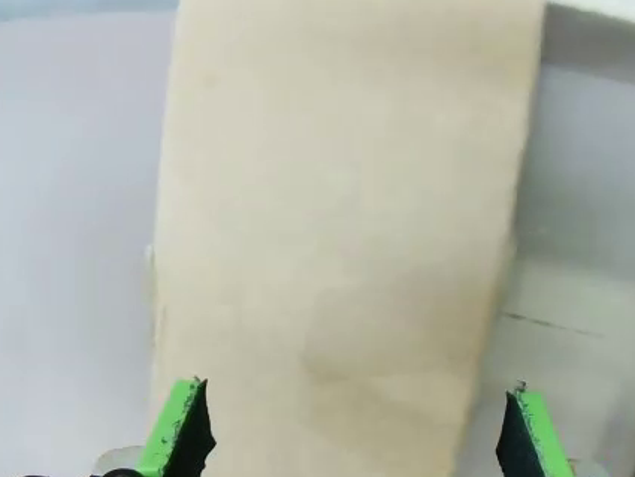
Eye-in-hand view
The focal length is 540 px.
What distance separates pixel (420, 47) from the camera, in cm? About 12.3cm from the camera.
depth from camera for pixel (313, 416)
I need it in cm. 15.4cm, roughly.
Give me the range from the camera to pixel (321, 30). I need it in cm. It's about 13.8cm away.
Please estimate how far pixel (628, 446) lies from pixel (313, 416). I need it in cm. Looks like 19.0cm.
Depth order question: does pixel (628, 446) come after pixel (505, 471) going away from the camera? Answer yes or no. yes
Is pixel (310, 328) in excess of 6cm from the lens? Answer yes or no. yes
